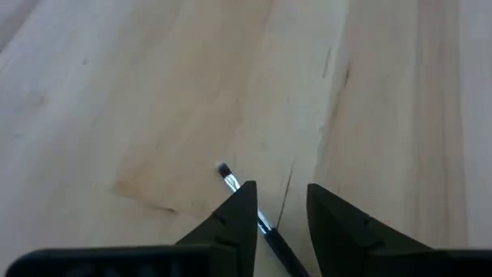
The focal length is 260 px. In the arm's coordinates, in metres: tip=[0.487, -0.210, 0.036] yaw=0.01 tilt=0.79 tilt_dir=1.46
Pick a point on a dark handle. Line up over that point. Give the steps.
Dark handle: pixel (286, 256)
Where the gripper would land: (280, 200)
Error right in the picture: about 0.002 m
Error up in the picture: about -0.024 m
Picture right, in the arm's axes = (cos(yaw), sin(yaw)) = (cos(0.01), sin(0.01)) = (1.000, 0.010)
Picture up, in the arm's axes = (-sin(yaw), cos(yaw)) = (-0.010, 1.000)
Move = error right * picture right + error up * picture up = 0.002 * (1.000, 0.010) + (-0.024) * (-0.010, 1.000) = (0.002, -0.024) m
Goal = tip + move = (0.487, -0.210) + (0.002, -0.024) = (0.489, -0.234) m
Distance to move = sqrt(0.002^2 + (-0.024)^2) = 0.024 m
Lined up already (within 0.02 m)? 0.024 >= 0.02, so no
